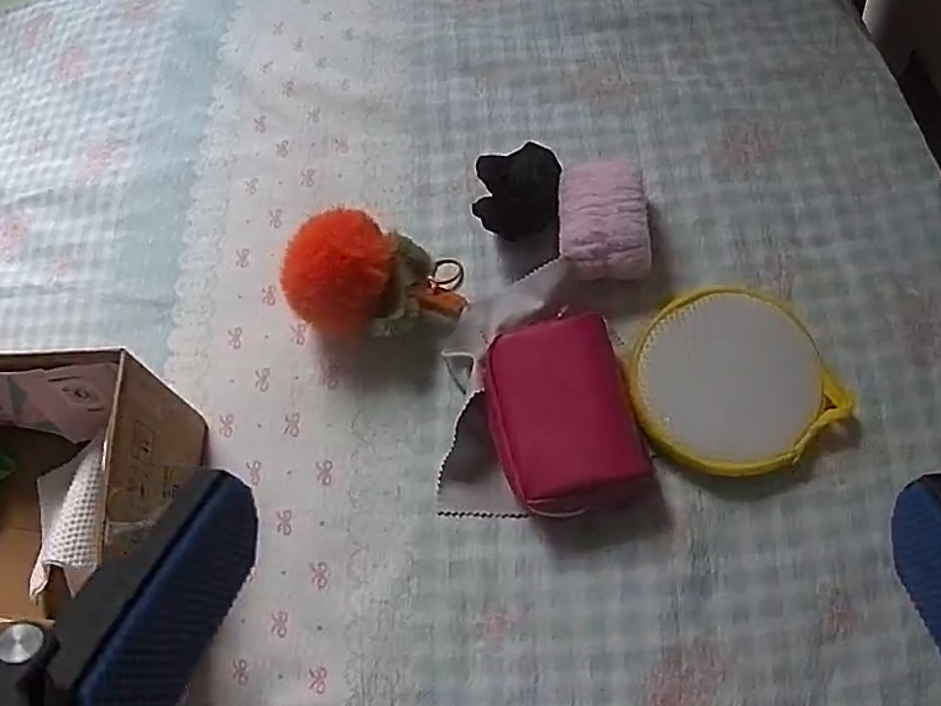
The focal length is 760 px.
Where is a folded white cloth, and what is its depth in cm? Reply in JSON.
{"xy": [73, 516], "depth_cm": 35.0}
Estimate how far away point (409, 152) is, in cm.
53.1
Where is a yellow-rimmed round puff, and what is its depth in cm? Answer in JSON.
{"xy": [735, 380], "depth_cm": 40.2}
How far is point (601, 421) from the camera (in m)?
0.375
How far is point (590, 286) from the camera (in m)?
0.454
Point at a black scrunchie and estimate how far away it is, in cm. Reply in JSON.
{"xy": [518, 188], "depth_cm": 45.1}
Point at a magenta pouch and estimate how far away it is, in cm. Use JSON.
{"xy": [568, 417], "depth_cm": 37.8}
